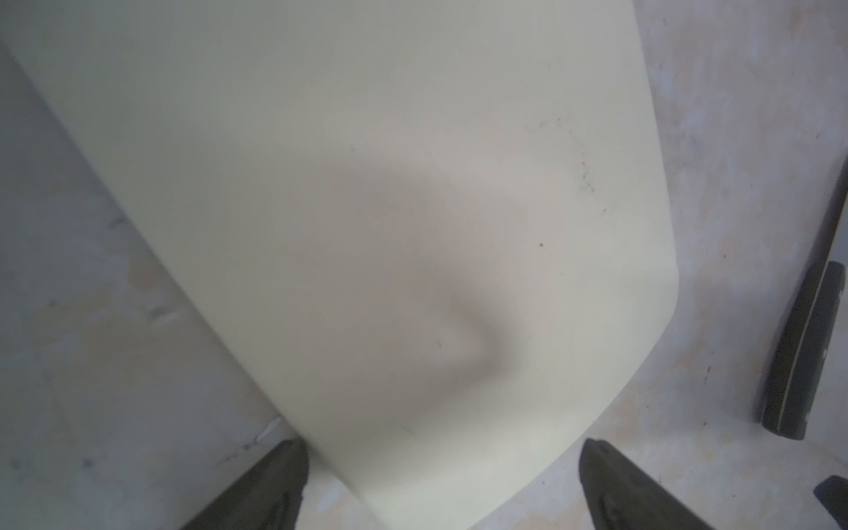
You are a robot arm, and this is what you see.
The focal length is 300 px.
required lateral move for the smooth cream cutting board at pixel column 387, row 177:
Left.
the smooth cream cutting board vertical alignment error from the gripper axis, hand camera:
71 millimetres up.
